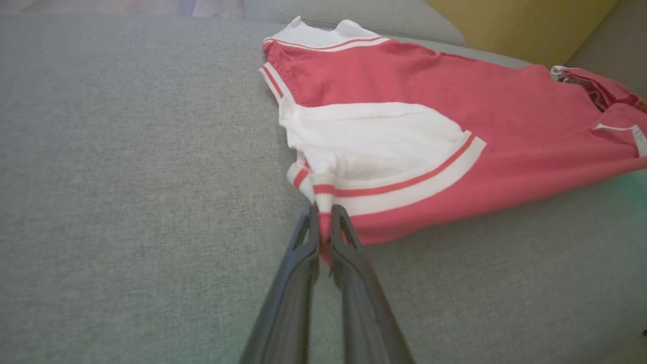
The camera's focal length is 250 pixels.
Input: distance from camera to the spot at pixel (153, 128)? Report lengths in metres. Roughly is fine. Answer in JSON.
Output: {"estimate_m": 0.16}
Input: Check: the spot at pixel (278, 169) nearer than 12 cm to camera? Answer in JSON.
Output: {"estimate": false}
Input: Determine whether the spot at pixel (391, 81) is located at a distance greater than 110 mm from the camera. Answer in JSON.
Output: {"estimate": true}
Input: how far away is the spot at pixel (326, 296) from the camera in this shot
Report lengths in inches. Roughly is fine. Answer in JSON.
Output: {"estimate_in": 5}
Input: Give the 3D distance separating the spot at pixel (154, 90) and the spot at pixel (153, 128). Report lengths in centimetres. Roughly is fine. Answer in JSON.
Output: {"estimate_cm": 5}
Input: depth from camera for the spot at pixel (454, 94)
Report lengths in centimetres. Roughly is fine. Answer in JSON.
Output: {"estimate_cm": 26}
